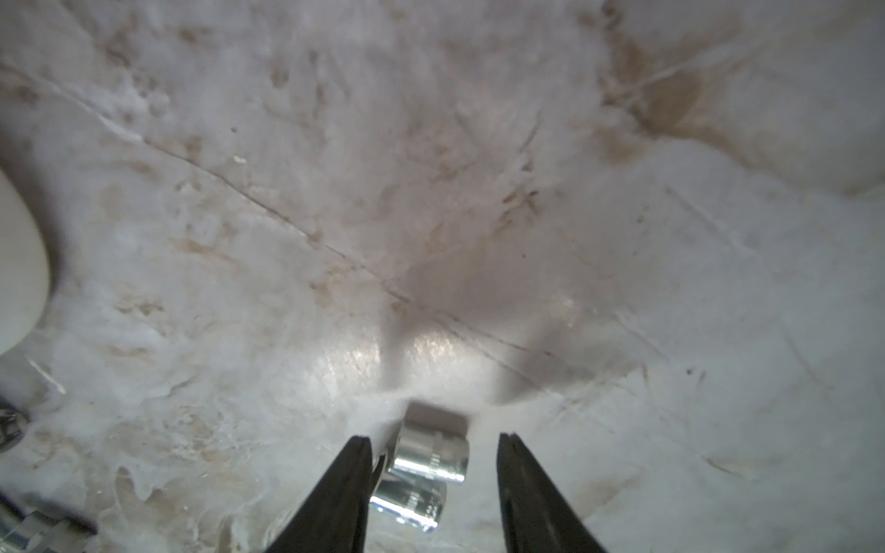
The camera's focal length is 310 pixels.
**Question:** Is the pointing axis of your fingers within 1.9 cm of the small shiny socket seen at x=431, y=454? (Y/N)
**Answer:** Y

